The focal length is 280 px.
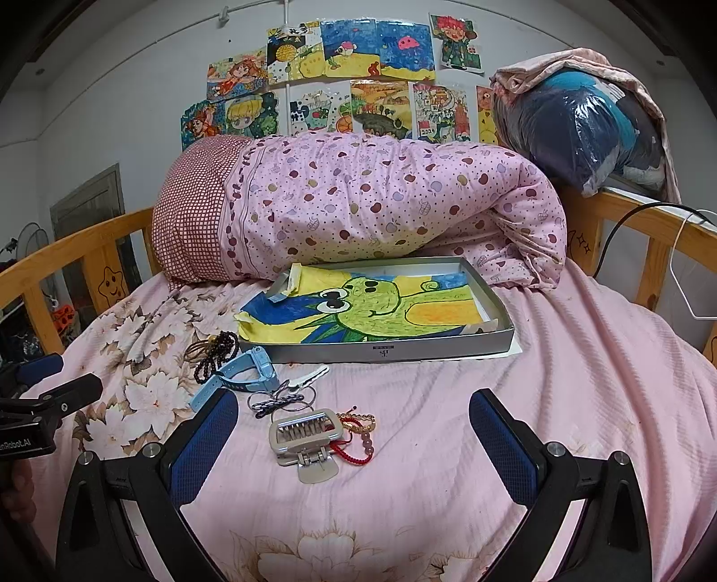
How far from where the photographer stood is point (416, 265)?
507 millimetres

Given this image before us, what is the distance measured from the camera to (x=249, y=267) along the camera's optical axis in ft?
1.658

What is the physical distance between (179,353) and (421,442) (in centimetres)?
34.6

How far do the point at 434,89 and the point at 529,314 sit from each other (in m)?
1.119

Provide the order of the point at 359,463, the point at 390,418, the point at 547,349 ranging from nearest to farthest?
the point at 359,463
the point at 390,418
the point at 547,349

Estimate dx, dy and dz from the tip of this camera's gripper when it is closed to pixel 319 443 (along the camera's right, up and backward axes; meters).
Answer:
(-0.027, -0.067, -0.069)

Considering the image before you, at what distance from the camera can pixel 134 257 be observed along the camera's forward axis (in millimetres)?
1163

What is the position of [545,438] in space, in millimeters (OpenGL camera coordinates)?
(170, -112, -182)

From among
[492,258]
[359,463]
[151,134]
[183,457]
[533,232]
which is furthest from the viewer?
[151,134]

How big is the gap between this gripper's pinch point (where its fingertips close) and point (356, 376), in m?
0.177

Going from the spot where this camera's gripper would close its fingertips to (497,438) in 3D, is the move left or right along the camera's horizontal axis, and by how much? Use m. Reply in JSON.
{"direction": "right", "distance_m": 0.050}

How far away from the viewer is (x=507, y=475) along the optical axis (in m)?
0.070

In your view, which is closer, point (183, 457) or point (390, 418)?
point (183, 457)

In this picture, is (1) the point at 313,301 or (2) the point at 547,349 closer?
(2) the point at 547,349

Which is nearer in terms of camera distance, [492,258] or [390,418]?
[390,418]

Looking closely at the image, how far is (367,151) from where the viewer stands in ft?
1.624

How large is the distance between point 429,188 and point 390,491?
0.422 metres

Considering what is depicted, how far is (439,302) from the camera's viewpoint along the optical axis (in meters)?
0.422

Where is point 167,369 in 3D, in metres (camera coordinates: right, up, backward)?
(-0.259, -0.079, -0.315)

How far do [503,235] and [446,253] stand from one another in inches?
5.20

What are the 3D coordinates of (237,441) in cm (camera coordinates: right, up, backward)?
(-10.9, -12.1, -22.3)

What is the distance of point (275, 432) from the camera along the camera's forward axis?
20.8 cm

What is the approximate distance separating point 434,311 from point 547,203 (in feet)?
0.983

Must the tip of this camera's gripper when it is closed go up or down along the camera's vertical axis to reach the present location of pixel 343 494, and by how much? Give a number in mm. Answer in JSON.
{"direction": "down", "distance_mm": 103}

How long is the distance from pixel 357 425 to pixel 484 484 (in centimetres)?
12.6

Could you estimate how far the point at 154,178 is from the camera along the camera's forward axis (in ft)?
3.254

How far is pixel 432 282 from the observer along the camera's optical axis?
0.483 meters
